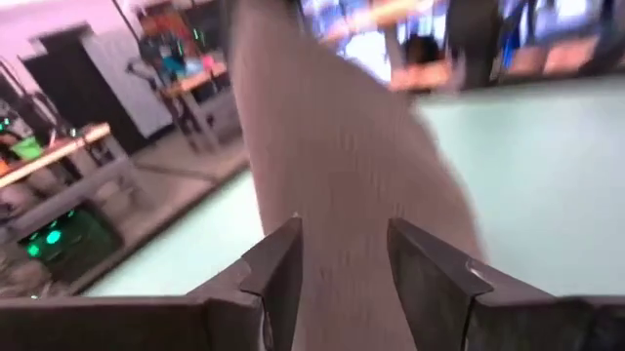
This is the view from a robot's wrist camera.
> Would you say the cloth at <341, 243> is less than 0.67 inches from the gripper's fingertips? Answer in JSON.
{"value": false}
